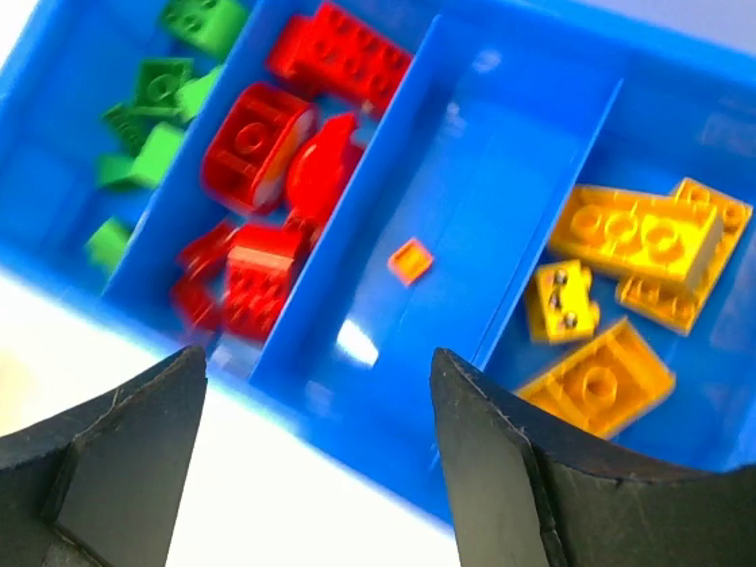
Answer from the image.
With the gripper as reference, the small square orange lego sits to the right.
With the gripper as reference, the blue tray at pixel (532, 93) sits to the right.
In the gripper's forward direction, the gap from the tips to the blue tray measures 15.7 centimetres.
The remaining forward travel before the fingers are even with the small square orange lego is 10.7 centimetres.
